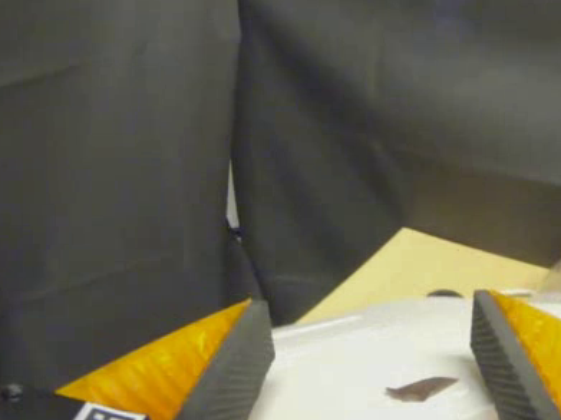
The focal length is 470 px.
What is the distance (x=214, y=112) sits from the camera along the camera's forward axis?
837 mm

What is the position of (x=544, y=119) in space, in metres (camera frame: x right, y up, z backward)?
(0.347, 0.123, -0.519)

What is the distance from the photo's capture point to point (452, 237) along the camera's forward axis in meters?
0.71

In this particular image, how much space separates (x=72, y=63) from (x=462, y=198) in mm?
638

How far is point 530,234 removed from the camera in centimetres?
61.9

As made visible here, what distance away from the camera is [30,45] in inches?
21.44

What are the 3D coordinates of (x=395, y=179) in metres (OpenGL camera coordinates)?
(0.186, 0.053, -0.726)

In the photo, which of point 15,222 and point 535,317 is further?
point 15,222

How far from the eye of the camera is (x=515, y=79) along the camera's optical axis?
51.8cm

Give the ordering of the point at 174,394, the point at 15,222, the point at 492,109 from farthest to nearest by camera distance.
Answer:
1. the point at 15,222
2. the point at 492,109
3. the point at 174,394

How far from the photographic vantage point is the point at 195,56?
758 millimetres

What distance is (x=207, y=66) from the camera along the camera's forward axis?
0.78m

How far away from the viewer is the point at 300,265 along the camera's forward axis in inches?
39.00

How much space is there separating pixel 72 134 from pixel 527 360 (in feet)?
2.27

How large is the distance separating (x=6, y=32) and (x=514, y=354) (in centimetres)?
66.8

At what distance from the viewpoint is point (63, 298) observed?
75.0cm

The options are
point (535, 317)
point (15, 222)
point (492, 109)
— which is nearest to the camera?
point (535, 317)

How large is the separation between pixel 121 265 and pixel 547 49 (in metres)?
0.80

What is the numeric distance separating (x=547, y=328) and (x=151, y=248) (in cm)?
80.2

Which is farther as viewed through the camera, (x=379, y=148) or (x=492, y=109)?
(x=379, y=148)

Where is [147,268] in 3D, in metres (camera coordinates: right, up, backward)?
(-0.258, -0.138, -0.860)

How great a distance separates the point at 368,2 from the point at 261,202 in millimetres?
522

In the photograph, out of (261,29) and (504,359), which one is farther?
(261,29)
